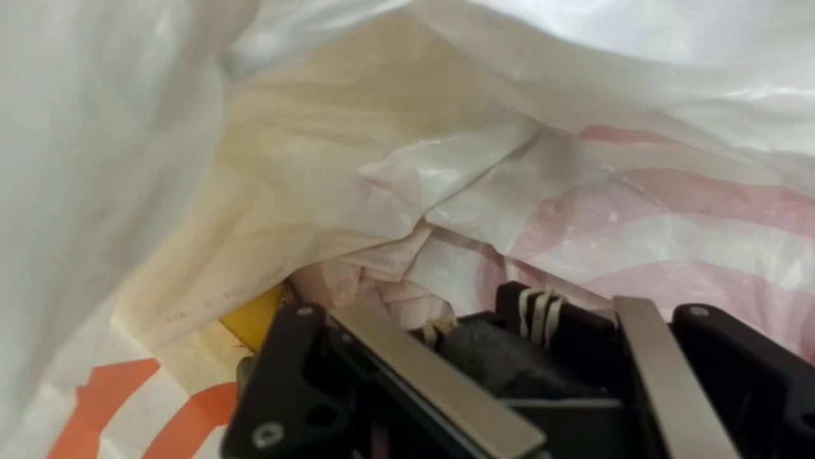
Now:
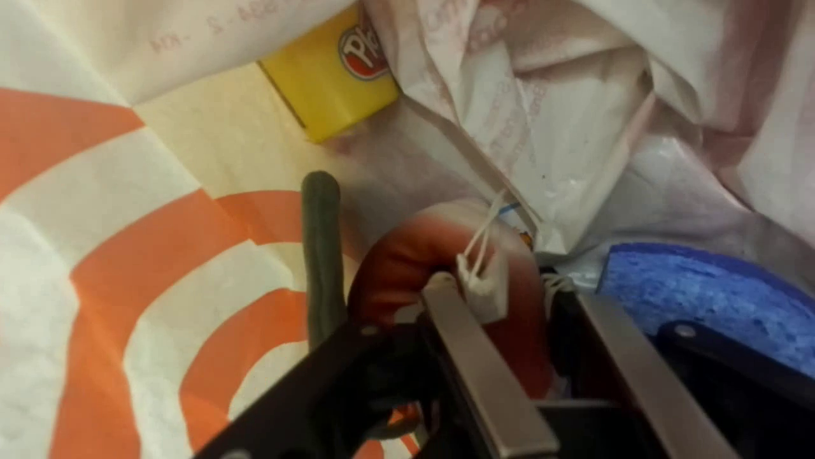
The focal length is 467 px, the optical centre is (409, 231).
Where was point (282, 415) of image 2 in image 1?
on the gripper
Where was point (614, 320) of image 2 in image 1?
on the gripper
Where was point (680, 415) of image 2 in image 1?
on the gripper
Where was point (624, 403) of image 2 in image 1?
on the gripper
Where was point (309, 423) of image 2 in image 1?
on the gripper
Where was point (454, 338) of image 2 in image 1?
on the gripper
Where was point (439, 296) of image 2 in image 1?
on the gripper
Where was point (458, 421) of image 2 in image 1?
on the gripper
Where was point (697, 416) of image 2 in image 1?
on the gripper
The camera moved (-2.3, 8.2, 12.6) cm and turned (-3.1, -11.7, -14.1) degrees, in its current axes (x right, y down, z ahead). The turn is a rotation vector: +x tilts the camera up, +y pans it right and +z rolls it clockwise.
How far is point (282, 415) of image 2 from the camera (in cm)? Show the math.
Same point in image 1: it moves with the camera, so can't triangulate
Depth ≈ 8.4 cm
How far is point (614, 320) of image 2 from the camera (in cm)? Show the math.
Same point in image 1: it moves with the camera, so can't triangulate
Depth ≈ 12.5 cm
